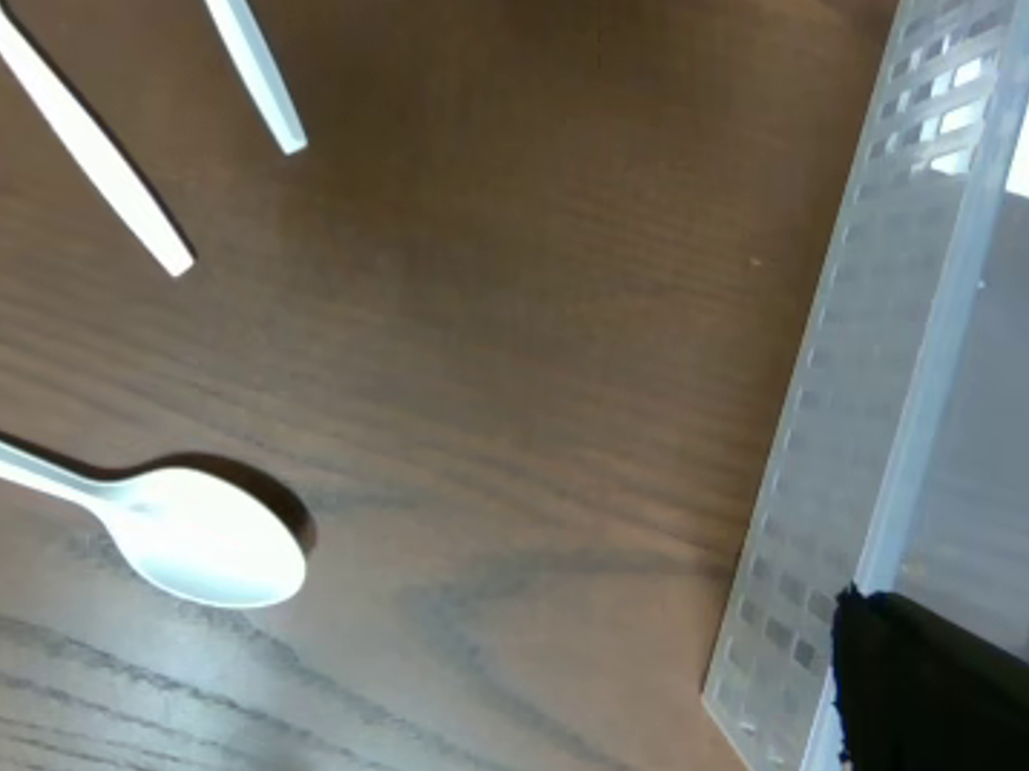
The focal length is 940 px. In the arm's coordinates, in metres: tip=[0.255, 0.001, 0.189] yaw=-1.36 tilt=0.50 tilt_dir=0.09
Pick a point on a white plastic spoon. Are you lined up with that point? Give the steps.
White plastic spoon: at (205, 542)
Going straight down, the gripper lands at: (341, 441)
Error right in the image ≈ -0.042 m
Error up in the image ≈ -0.032 m
Image right, in the arm's axes = (cos(yaw), sin(yaw)) = (cos(-1.36), sin(-1.36)) = (0.209, -0.978)
Image up, in the arm's axes = (-sin(yaw), cos(yaw)) = (0.978, 0.209)
Move = error right × image right + error up × image up = -0.042 × (0.209, -0.978) + (-0.032) × (0.978, 0.209) = (-0.040, 0.034) m
New position = tip + move = (0.255, 0.001) + (-0.040, 0.034) = (0.215, 0.035) m
Distance to move = √((-0.040)² + 0.034²) = 0.052 m
Lined up (within 0.02 m)? 0.052 ≥ 0.02, so no
